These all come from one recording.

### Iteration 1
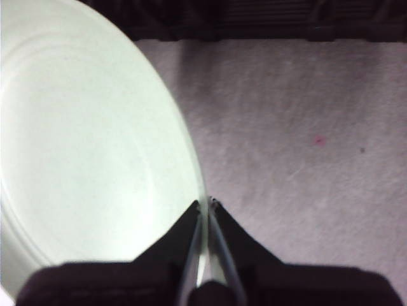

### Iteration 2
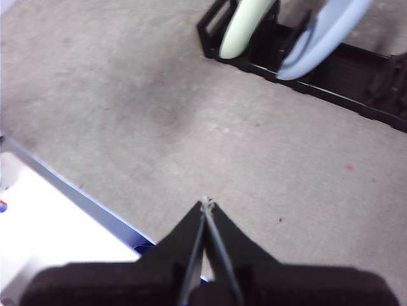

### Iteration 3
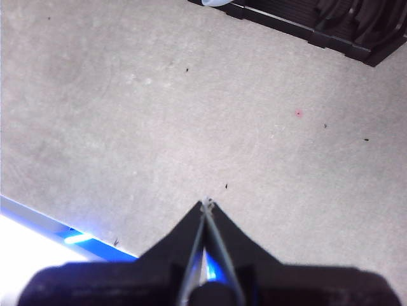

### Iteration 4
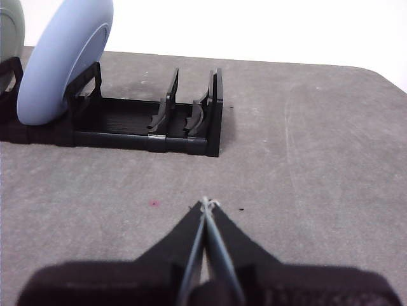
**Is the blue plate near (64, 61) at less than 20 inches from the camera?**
yes

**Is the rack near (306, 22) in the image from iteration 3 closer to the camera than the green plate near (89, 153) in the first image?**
no

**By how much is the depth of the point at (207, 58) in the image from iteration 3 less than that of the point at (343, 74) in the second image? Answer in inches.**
4.4 inches

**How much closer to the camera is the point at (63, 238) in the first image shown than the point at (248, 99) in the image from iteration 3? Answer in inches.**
7.3 inches

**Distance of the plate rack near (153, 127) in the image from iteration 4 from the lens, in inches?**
roughly 14.8 inches

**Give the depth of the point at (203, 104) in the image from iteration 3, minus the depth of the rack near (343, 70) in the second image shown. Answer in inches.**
-4.6 inches

